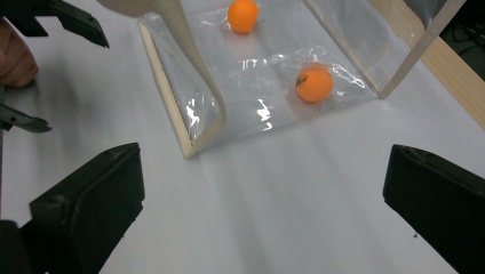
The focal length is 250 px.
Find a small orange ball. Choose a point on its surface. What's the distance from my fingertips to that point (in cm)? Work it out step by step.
Where the fingertips would meet: pixel (261, 151), depth ≈ 11.2 cm
Small orange ball: pixel (313, 80), depth ≈ 26.7 cm
Forward = object depth − fingertip depth = 26.7 − 11.2 = 15.5 cm
Right of the fingertips ≈ 6.8 cm
Down from the fingertips ≈ -6.7 cm
Straight-line distance = √(forward² + right² + down²) = √(15.5² + 6.8² + (-6.7)²) = 18.2 cm
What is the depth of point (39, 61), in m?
0.287
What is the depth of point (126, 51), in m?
0.304
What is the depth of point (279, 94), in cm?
29.3
